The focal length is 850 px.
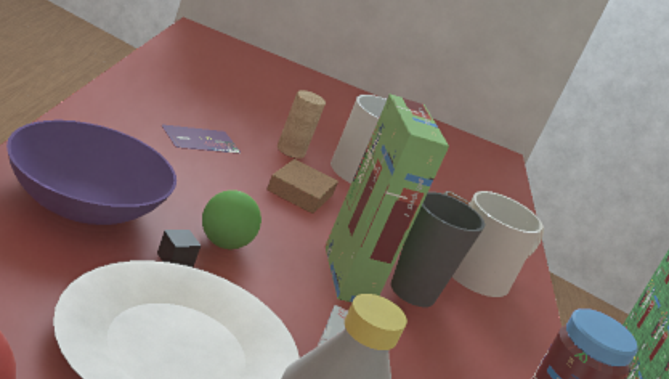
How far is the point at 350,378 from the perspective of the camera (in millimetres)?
441

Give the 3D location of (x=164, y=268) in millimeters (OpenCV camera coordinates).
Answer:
(-145, 68, 735)

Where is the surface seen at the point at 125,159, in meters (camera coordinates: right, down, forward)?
(-0.209, -0.030, 0.856)

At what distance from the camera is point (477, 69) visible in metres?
1.385

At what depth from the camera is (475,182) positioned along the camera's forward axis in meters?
1.235

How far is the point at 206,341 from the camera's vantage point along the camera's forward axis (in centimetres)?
68.8

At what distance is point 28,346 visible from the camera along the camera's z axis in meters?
0.618

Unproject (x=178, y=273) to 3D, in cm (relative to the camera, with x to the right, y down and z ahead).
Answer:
(-13.4, 7.2, 73.7)

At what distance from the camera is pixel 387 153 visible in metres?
0.791

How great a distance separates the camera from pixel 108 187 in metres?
0.840

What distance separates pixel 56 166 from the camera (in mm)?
828

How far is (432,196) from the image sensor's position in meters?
0.870
